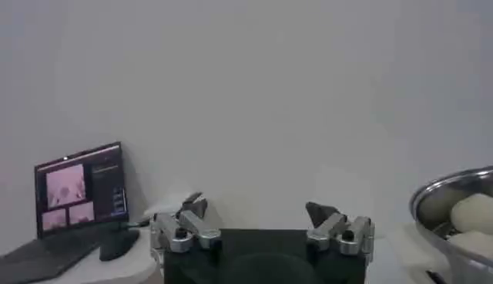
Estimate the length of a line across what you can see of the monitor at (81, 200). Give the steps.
True size ≈ 24.6 cm
Edges: (72, 155), (86, 225)
Size in pixels = √((86 - 72)² + (225 - 155)²) = 71 px
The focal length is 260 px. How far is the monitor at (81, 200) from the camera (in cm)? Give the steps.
Depth = focal length · true size / size in pixels = 260 · 24.6 / 71 = 90.1 cm
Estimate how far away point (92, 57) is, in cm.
82.2
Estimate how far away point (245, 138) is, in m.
0.735
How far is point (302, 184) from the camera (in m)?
0.712
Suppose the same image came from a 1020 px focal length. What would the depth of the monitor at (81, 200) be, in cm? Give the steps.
Depth = focal length · true size / size in pixels = 1020 · 24.6 / 71 = 353.4 cm
